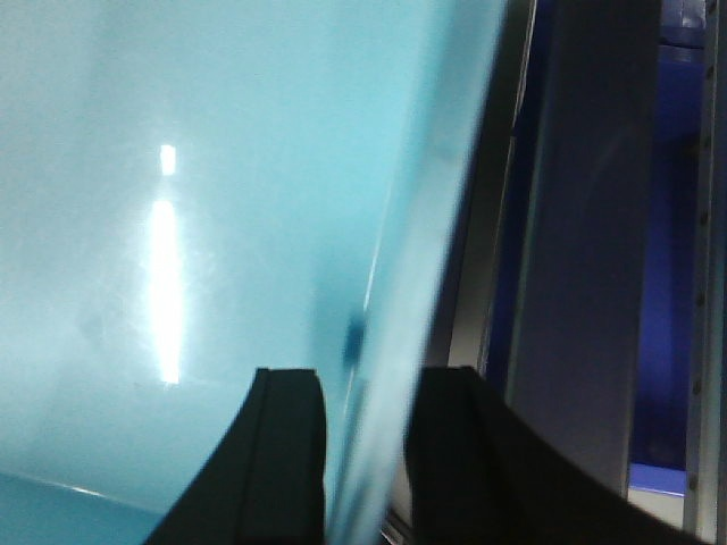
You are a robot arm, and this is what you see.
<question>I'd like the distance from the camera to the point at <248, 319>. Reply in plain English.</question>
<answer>In this image, the depth of the point at <248, 319> is roughly 0.193 m.</answer>
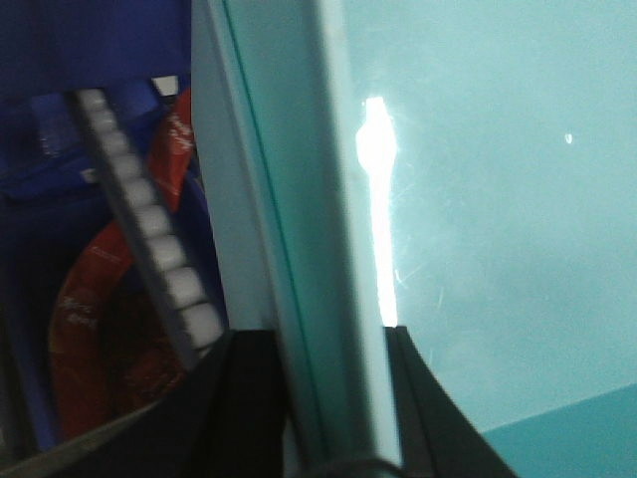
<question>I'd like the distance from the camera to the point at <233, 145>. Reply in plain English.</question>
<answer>In this image, the depth of the point at <233, 145> is roughly 0.111 m.</answer>
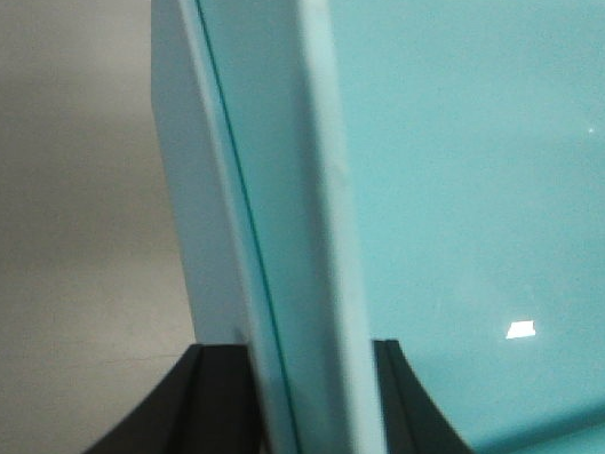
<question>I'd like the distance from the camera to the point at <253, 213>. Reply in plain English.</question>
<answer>In this image, the depth of the point at <253, 213> is roughly 0.096 m.</answer>
